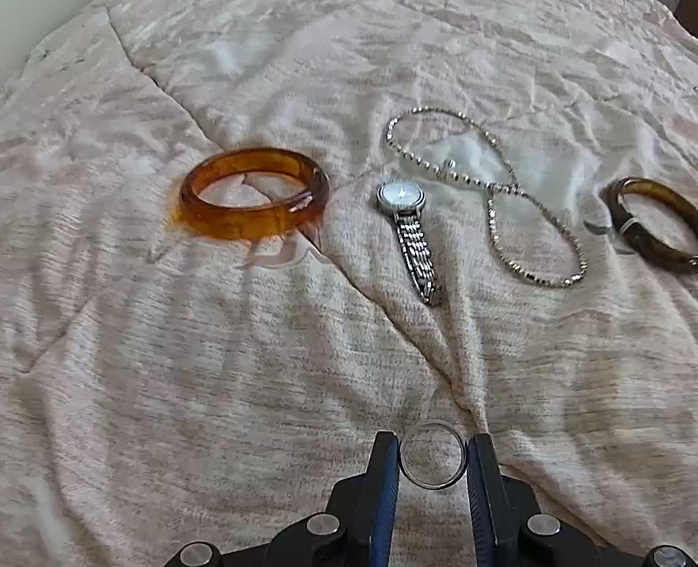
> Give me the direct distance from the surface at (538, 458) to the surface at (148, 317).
about 16.2 cm
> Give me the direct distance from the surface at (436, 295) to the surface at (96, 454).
about 15.4 cm
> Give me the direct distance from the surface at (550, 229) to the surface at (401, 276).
about 8.0 cm
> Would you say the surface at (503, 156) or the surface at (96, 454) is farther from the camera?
the surface at (503, 156)
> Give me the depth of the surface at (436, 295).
about 16.5 cm
